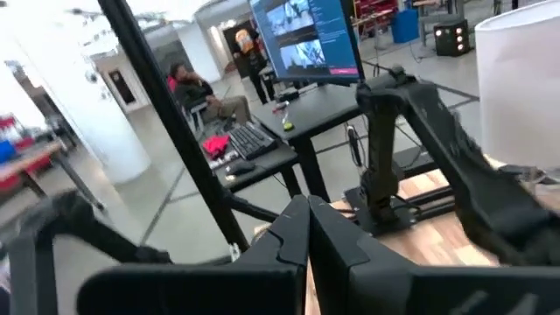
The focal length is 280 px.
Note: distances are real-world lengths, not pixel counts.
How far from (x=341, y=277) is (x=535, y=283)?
0.04m

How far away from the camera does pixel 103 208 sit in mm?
3724

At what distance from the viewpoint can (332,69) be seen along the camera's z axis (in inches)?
41.82

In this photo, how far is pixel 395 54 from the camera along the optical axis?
5.84 metres

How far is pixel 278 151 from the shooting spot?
4.039ft

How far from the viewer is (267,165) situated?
1153 mm

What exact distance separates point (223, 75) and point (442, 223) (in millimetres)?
4948

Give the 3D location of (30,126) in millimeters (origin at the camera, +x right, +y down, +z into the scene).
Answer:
(-3522, -457, 3965)

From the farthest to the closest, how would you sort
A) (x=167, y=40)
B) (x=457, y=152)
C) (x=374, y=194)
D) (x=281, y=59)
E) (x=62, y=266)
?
(x=167, y=40), (x=62, y=266), (x=281, y=59), (x=374, y=194), (x=457, y=152)

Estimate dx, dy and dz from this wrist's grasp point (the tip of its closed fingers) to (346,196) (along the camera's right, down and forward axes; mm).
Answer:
(190, 95, 751)

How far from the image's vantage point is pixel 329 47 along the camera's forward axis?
1013 mm

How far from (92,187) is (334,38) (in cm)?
466.2

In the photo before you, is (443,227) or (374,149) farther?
(443,227)

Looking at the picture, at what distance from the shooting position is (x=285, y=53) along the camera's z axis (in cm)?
135.0

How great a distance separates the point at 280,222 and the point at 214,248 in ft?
7.82

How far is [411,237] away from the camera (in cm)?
66.9

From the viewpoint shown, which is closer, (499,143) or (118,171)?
(499,143)

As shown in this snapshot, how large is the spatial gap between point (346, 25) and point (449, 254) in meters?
0.70

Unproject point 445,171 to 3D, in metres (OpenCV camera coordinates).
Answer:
(0.211, 0.016, 0.362)

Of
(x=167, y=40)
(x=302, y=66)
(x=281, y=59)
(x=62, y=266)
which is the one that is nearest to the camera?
(x=302, y=66)

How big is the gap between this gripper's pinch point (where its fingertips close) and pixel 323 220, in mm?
26

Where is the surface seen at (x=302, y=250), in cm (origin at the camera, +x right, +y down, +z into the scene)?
(0.5, 2.1, 6.5)

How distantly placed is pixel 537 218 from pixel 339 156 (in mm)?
2880

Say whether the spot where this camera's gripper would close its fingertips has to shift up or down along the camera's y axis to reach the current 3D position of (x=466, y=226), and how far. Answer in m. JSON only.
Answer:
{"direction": "down", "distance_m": 0.062}

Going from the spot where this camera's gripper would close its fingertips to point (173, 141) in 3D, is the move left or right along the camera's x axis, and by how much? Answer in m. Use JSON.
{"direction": "left", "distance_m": 0.228}

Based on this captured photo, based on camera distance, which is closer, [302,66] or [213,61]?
[302,66]

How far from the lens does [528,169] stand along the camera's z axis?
0.58 meters
